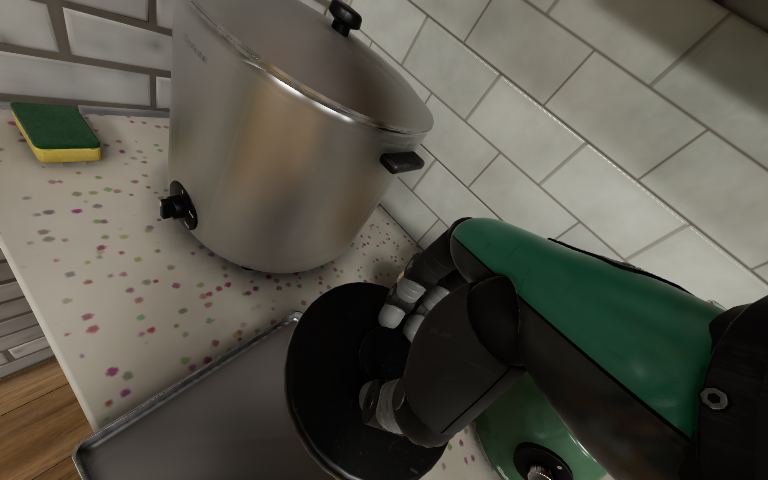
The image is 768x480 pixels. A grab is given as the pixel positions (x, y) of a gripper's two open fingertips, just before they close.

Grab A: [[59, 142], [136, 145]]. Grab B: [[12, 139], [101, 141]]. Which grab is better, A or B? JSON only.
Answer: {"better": "B", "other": "finger_hits_object"}

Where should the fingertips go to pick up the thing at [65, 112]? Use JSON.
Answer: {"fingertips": [[11, 137], [101, 142]]}

